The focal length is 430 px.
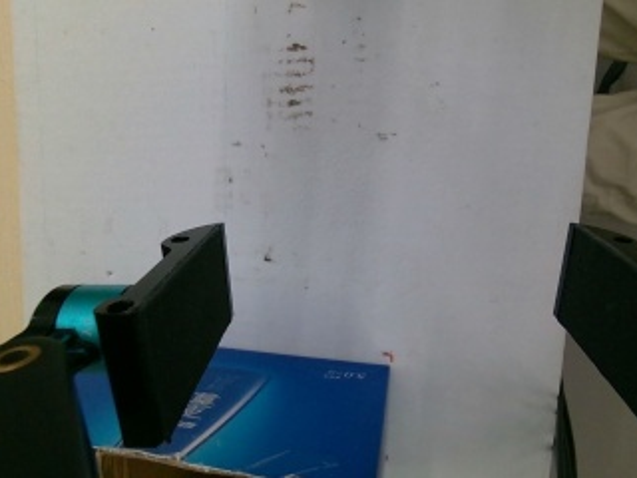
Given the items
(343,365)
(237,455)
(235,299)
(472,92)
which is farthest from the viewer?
(235,299)

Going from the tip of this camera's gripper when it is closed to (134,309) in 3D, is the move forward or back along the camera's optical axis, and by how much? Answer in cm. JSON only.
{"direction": "back", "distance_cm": 4.1}

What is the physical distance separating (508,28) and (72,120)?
38.6 cm

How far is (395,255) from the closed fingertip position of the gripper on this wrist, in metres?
0.26

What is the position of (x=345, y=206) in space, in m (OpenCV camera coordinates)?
(0.024, -0.028, 0.368)

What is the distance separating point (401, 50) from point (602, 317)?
31.0 centimetres

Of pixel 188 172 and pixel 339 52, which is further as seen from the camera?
pixel 188 172

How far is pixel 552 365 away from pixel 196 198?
1.115ft

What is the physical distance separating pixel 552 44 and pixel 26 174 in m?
0.48

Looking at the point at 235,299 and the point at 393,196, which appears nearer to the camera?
the point at 393,196

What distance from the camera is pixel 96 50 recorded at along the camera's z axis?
39.9 centimetres

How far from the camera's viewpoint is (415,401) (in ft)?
1.23

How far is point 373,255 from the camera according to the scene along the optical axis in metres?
0.37

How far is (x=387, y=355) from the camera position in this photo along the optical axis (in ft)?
1.23

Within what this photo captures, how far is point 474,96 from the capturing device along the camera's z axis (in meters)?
0.34

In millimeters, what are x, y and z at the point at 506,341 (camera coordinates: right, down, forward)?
(159, 87, 352)

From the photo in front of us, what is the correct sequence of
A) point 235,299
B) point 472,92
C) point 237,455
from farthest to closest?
point 235,299 → point 472,92 → point 237,455

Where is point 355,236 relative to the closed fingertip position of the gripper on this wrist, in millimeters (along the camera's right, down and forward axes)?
(13, -10, 257)

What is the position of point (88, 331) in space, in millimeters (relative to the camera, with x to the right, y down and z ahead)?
(-40, 16, 80)

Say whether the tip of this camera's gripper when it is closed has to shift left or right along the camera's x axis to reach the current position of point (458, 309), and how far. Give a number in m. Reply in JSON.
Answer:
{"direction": "right", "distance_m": 0.100}

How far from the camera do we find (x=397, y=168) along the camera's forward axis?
356 millimetres

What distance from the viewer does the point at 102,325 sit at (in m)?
0.07

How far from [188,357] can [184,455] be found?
20.5cm

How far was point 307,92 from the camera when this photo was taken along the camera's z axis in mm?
364

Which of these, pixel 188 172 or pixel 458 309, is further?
pixel 188 172

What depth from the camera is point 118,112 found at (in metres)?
0.40

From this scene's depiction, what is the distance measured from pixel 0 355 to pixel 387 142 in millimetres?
320
